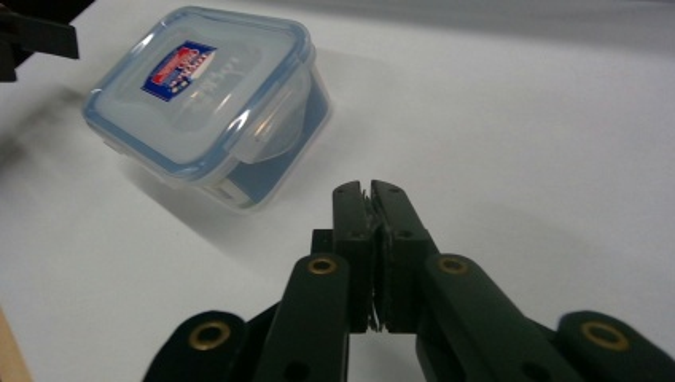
Looking from the camera, how much further away is pixel 301,210 than pixel 623,274?
[A] 114 mm
[B] 57 mm
[B]
Farther one, pixel 249,153 or pixel 503,263?
[A] pixel 249,153
[B] pixel 503,263
[A]
the depth at pixel 511,59?
[A] 175 mm
[B] 40 mm
[C] 84 mm
[D] 19 mm
[A]
What distance is there between pixel 623,274 and pixel 249,153?
[A] 68 mm
[B] 148 mm
[C] 325 mm
[B]
I'm trying to tell which is farther from the camera, pixel 99,107 or pixel 674,136.
[A] pixel 99,107
[B] pixel 674,136
[A]
Estimate how far pixel 99,107 lies from pixel 301,210 in the physical scene.
[A] 126 mm
[B] 220 mm
[A]
How far is pixel 511,59 away from pixel 503,263?
[A] 26 mm
[B] 52 mm
[C] 107 mm
[D] 219 mm
[C]
